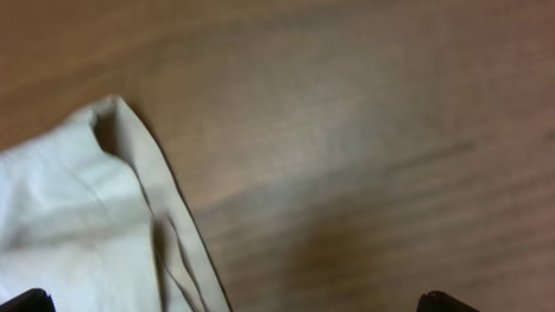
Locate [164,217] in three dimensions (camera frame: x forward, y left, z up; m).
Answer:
(0.219, 0.066, -0.036)

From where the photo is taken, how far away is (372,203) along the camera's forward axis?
0.688 feet

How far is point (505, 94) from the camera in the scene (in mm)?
211

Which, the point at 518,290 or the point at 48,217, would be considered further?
the point at 48,217

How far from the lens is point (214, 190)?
218mm

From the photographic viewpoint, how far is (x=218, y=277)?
212 mm

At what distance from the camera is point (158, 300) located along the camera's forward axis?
20.7 centimetres

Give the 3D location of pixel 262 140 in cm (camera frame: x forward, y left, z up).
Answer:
(21.9, 0.9, 0.9)

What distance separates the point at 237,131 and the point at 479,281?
147 mm

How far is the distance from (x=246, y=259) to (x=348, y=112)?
0.098 m

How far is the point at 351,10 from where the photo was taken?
0.223 meters

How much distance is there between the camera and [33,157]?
0.751 ft

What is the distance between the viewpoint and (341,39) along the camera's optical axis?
8.72 inches

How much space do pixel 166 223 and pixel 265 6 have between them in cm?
13.9

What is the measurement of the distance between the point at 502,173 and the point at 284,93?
118mm

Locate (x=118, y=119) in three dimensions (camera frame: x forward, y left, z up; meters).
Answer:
(0.228, 0.098, 0.023)

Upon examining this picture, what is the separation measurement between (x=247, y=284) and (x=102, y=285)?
83mm

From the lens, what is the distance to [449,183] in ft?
0.681

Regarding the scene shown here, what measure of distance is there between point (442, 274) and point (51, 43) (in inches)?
10.59
